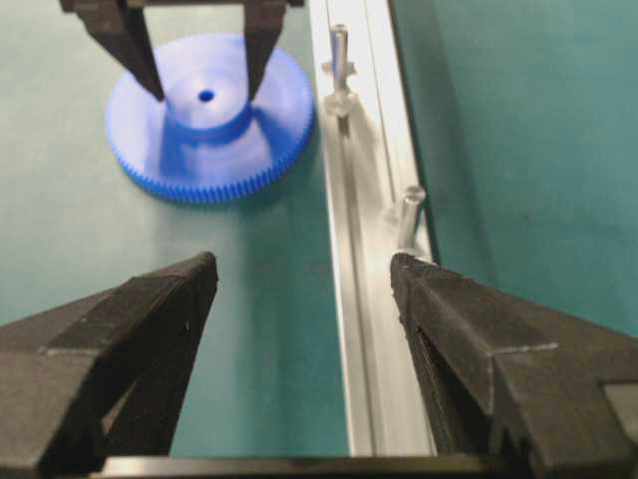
Can you estimate how far the gear at pixel x=214, y=129 is from the spot at x=189, y=171? Answer in centimetres. A rough figure will do. Answer in a sentence.
The real-world distance between the spot at x=189, y=171 and the gear at pixel x=214, y=129 is approximately 3 centimetres.
What's the range from the camera to the gear at pixel x=214, y=129? Answer in centimetres. A rough figure will do. Answer in a sentence.
The distance from the camera to the gear at pixel x=214, y=129 is 45 centimetres.
From this vantage point, how far off is the spot at x=515, y=281? Answer in centimetres. A rough figure will do. Answer in a sentence.
As far as I can tell, the spot at x=515, y=281 is 41 centimetres from the camera.
quick q: the spot at x=189, y=171 under 30 centimetres from the cam? Yes or no?
No
Give me the range from the camera to the spot at x=404, y=48. Answer in centimetres. A rough figure will do. Answer in a sentence.
The distance between the lens and the spot at x=404, y=48 is 51 centimetres.
How far off is the spot at x=404, y=48 from the spot at x=350, y=104? Answer in centimetres. A rough figure will do. Answer in a sentence.
A straight line from the spot at x=350, y=104 to the spot at x=404, y=48 would be 10 centimetres long.
What distance separates the spot at x=350, y=104 from the camera? Answer in centimetres. A rough figure will do. Answer in a sentence.
As far as I can tell, the spot at x=350, y=104 is 45 centimetres from the camera.
